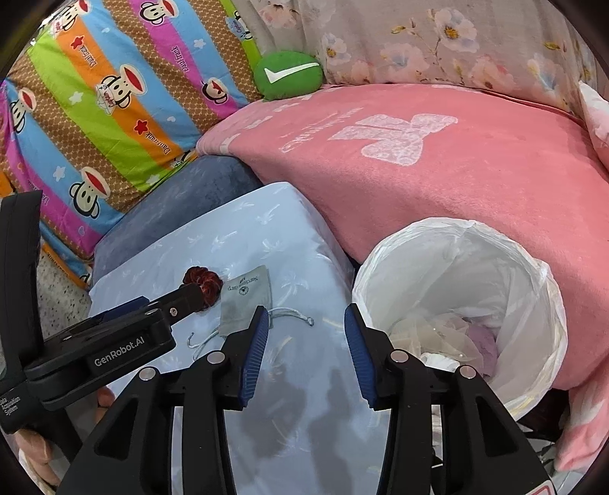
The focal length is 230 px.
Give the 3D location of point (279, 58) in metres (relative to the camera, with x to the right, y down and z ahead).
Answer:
(-0.139, -1.021, 0.892)

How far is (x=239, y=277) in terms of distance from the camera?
0.327 meters

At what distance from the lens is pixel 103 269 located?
0.568 meters

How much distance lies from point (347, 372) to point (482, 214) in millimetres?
246

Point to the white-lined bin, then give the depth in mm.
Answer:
(468, 305), 323 mm

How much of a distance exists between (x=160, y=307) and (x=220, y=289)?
0.211 metres

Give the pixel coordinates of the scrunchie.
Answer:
(206, 286)

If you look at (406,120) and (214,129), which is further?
(214,129)

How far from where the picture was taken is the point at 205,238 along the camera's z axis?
43.8cm

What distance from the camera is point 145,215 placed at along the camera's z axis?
2.387 ft

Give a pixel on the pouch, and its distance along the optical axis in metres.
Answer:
(246, 295), 0.302 metres

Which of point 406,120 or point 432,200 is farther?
point 406,120

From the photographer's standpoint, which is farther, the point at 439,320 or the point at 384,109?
the point at 384,109

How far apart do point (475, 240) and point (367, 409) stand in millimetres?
240

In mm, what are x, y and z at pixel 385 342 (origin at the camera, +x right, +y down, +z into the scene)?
(32, 35, 89)

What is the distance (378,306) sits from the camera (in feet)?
0.974

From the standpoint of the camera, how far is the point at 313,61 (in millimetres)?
900

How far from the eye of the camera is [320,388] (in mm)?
202

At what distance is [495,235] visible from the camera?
0.733 ft

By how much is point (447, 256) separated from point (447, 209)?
2.63 inches
